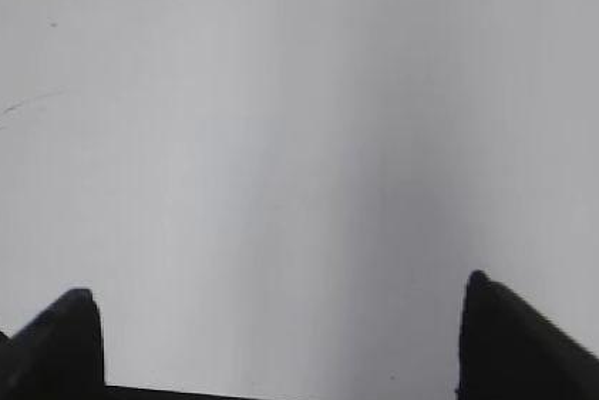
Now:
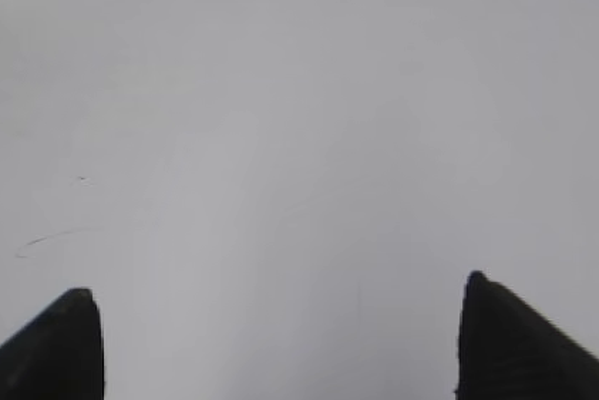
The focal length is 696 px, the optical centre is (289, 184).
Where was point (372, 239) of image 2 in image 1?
[403, 92]
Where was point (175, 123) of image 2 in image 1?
out of view
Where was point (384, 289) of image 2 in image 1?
[416, 154]
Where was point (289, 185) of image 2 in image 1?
[304, 23]
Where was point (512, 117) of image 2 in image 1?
out of view
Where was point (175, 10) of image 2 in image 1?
out of view
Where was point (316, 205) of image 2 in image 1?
[337, 49]
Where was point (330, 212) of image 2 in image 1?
[354, 58]
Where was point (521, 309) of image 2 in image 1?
on the gripper
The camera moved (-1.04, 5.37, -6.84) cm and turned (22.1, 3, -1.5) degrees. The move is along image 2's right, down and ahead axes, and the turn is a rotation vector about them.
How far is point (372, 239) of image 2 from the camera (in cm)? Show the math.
Match in image 1: (403, 92)
Lens distortion: small
Without the rotation = (403, 92) rotated by (-22.1, -3, 1.5) degrees = (367, 367)
Shift in y = 367 - 239 = 128 px
Pixels from centre = 367 - 184 = 183 px
Depth = (focal length · move down - pixels from centre · move ahead) / shift = (696 · 5.37 - 183 · (-6.84)) / 128 = (3737.52 - (-1251.72)) / 128 = 4989.24 / 128 = 39.0 cm
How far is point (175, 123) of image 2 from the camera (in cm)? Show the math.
Match in image 1: out of view, so can't triangulate
Estimated depth ≈ 42.8 cm
